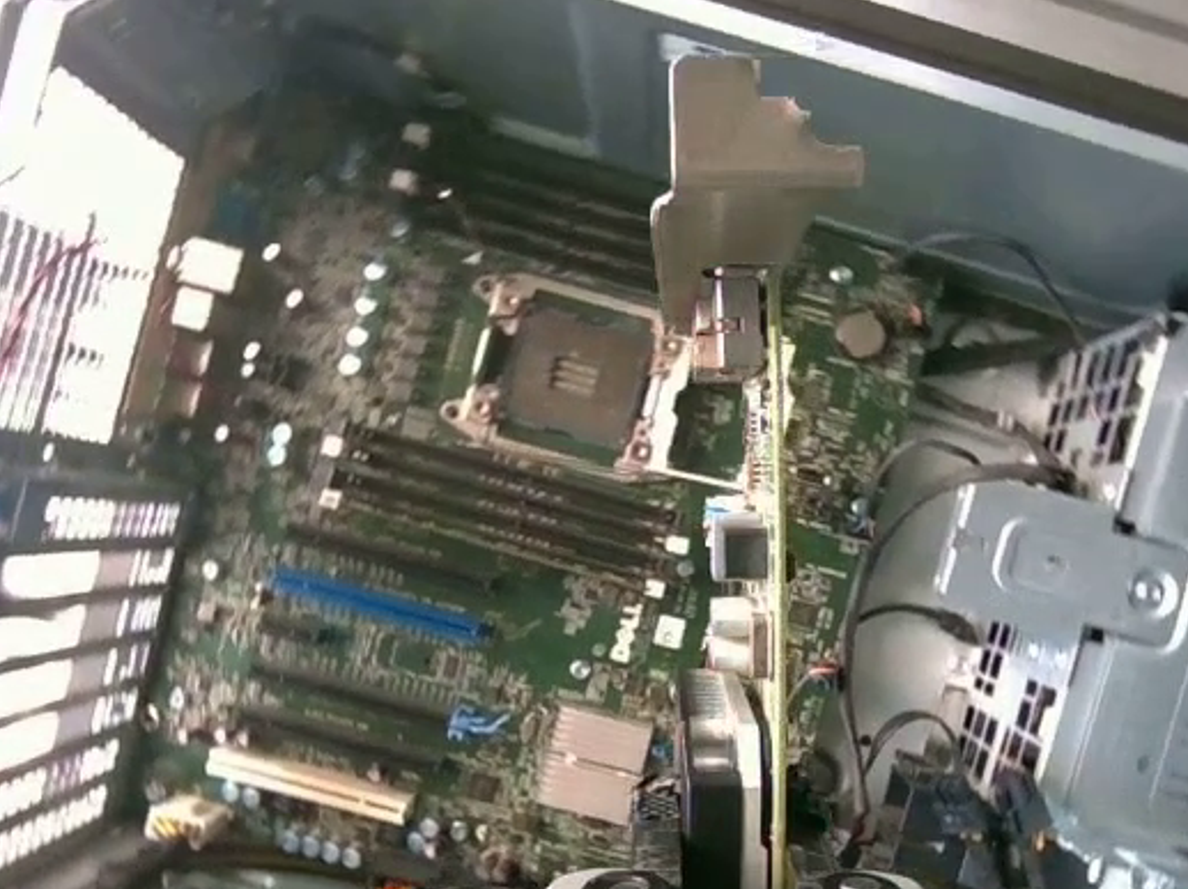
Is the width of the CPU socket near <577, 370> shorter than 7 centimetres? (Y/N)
N
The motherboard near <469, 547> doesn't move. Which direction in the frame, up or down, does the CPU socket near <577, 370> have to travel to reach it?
down
